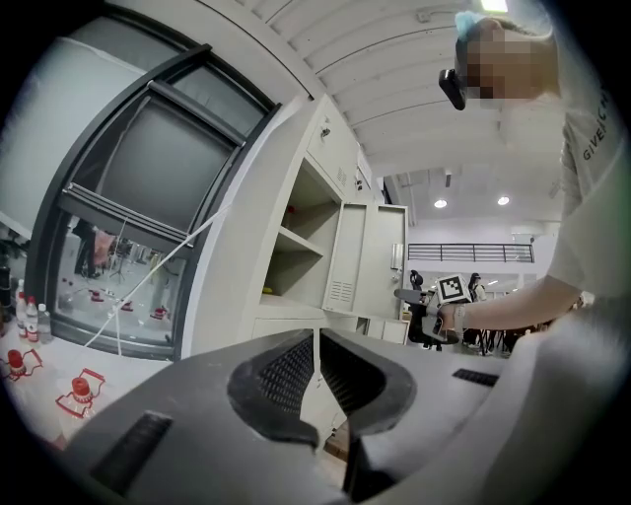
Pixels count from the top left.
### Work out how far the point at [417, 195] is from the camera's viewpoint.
It's 490.6 cm away.

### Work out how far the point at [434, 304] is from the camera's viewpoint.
It's 30.1 cm away.

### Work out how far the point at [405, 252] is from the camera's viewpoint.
It's 46.7 cm away.

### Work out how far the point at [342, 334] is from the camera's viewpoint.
It's 9.6 cm away.

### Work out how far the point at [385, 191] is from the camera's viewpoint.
It's 483.9 cm away.

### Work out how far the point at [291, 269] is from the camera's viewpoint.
It's 65.4 cm away.

